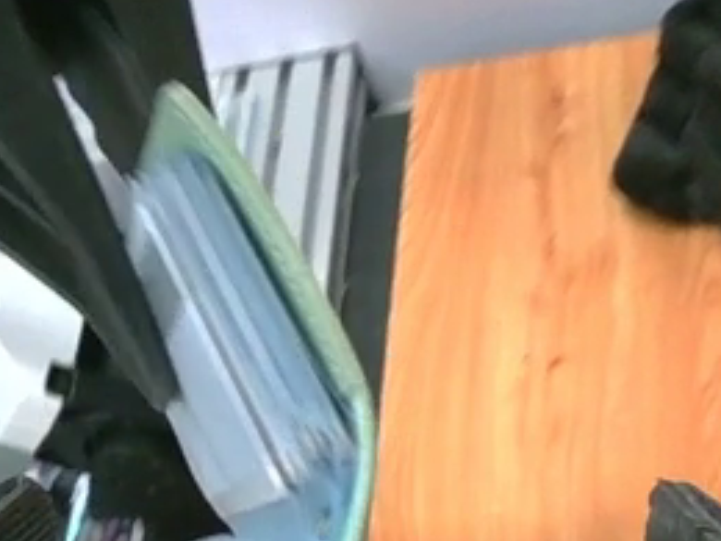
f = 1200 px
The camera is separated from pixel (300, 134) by 723 millimetres.
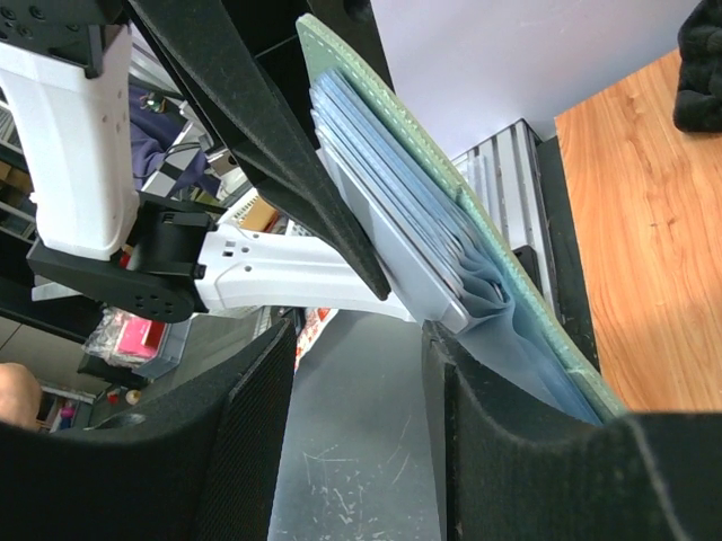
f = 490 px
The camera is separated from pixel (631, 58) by 551 millimetres.
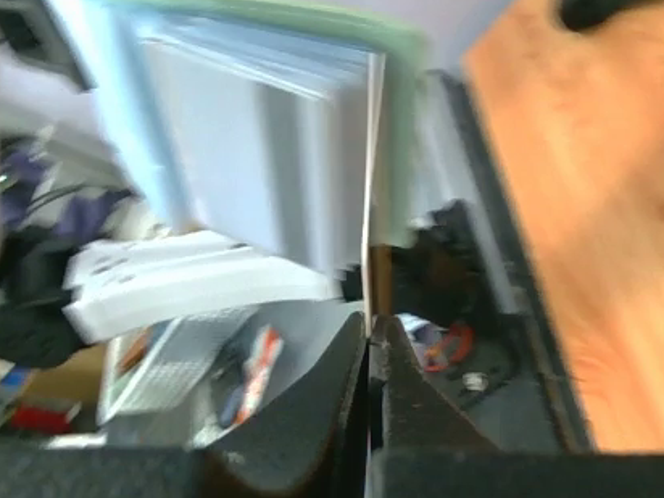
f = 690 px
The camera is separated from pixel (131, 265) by 531 millimetres.
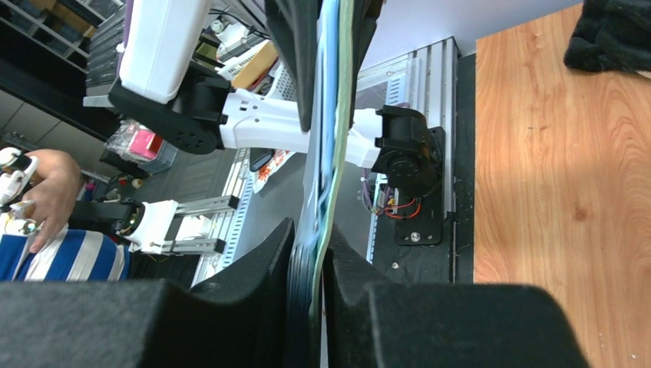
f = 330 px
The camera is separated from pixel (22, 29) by 3531 millimetres.
